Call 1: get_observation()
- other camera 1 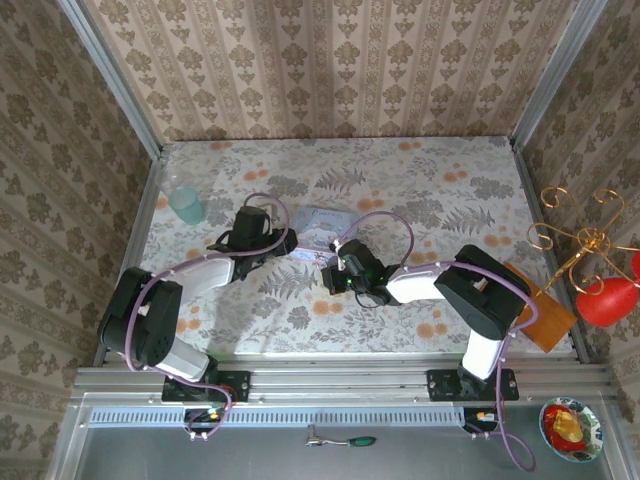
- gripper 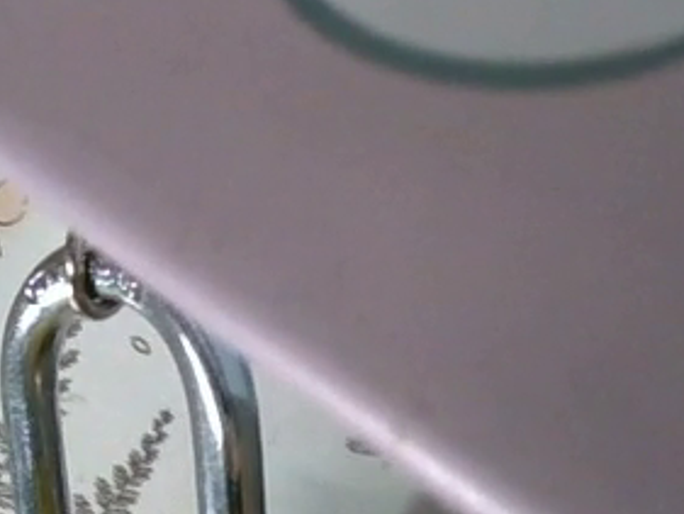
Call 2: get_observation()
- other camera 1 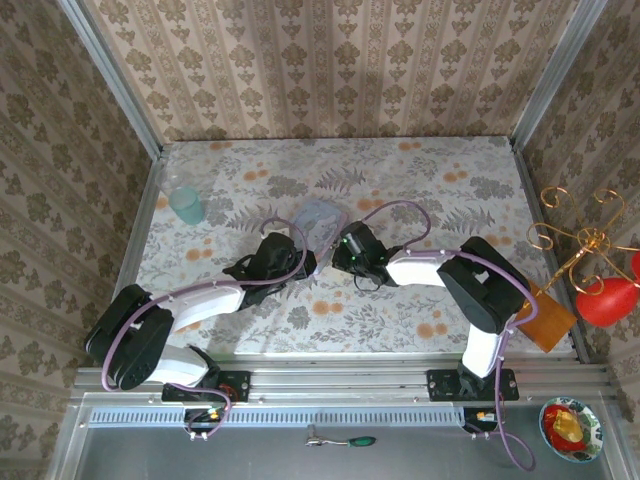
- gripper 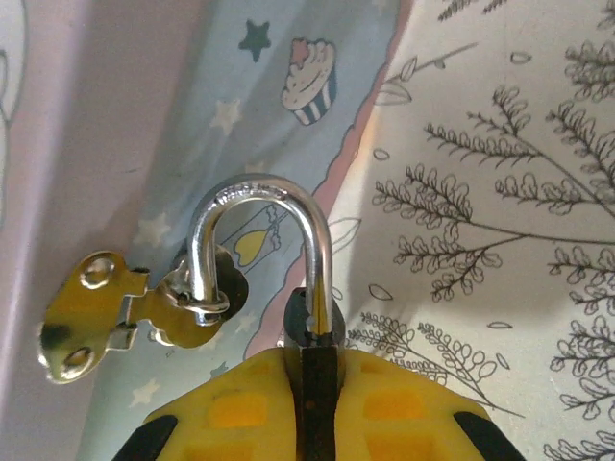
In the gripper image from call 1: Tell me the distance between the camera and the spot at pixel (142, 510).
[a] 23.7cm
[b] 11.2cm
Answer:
[b]
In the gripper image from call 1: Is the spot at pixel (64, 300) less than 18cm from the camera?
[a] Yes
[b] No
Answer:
[a]
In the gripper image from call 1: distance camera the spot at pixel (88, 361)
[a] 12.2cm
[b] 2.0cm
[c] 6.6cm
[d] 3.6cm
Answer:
[a]
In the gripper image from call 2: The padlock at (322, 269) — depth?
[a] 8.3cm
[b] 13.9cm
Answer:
[a]
